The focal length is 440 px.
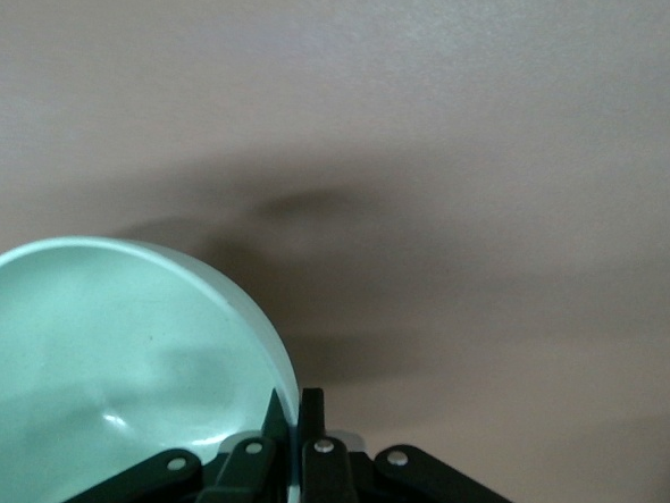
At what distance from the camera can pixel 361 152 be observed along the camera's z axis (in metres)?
0.193

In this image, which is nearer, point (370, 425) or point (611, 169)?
point (611, 169)

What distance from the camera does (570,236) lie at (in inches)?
7.88

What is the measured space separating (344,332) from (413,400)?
5.4 cm

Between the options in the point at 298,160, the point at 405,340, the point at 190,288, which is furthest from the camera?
the point at 405,340

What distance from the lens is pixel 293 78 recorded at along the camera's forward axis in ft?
0.605

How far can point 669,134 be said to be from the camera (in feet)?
0.604

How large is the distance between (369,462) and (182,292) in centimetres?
9.7

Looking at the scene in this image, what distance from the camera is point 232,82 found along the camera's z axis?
0.186 meters

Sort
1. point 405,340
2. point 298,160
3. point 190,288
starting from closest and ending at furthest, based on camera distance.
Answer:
point 190,288
point 298,160
point 405,340

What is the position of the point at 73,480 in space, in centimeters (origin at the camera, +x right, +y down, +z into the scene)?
(-10.2, 8.9, 16.8)

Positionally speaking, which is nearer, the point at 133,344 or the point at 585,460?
the point at 133,344

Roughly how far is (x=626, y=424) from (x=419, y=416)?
107 millimetres

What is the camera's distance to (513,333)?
21.7 centimetres

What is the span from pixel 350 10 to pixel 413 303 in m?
0.132

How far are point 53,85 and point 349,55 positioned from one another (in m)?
0.130

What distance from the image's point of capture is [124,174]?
0.201m

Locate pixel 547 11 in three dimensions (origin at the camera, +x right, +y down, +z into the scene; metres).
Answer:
(0.084, -0.094, 0.172)

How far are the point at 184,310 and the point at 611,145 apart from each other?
0.628 feet

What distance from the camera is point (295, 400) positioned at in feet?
0.467

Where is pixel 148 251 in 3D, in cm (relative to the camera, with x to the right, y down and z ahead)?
(-5.6, 0.0, 13.1)

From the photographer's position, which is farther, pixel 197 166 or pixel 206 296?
pixel 197 166

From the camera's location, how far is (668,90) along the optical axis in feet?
0.587
